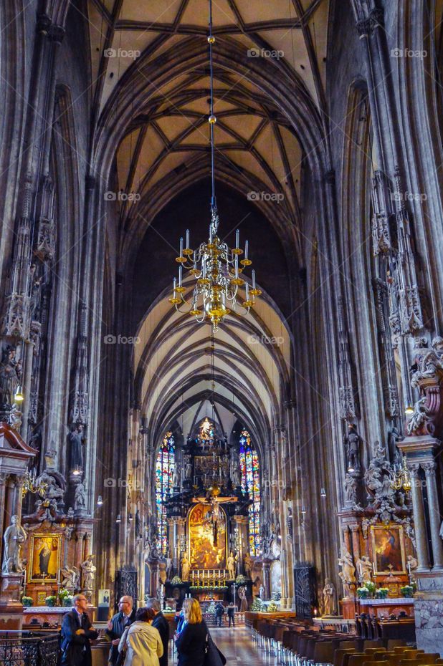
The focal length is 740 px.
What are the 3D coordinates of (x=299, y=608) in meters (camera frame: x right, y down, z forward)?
(2.99, 10.51, 28.75)

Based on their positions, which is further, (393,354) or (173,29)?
(173,29)

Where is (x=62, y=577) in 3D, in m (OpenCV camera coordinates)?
(-4.04, 6.19, 18.96)

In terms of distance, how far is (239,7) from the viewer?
23.9 metres

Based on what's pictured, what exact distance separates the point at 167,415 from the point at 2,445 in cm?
4077

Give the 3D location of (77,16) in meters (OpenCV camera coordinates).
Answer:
(-4.38, -9.60, 21.90)

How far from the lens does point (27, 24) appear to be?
16.8m

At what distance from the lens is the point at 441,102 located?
51.7 ft

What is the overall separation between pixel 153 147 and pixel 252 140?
4.12m

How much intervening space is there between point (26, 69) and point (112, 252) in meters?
14.2

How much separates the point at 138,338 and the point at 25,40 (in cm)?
1950

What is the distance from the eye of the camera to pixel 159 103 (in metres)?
27.4

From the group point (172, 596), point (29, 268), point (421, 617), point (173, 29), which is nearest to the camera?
point (421, 617)

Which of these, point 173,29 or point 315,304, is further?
point 315,304

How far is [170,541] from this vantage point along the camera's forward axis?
54.7 metres

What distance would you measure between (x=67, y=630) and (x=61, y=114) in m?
16.9

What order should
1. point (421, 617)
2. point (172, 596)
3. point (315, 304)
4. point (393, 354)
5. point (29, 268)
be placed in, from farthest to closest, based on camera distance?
1. point (172, 596)
2. point (315, 304)
3. point (393, 354)
4. point (29, 268)
5. point (421, 617)

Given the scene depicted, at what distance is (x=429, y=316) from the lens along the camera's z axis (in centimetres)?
1390

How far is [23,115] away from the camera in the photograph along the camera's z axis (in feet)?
52.9

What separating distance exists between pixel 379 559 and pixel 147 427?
28385mm

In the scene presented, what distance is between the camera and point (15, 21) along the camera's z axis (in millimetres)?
16067

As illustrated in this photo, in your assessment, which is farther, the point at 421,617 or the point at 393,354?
the point at 393,354

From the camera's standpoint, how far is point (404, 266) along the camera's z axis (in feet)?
47.2
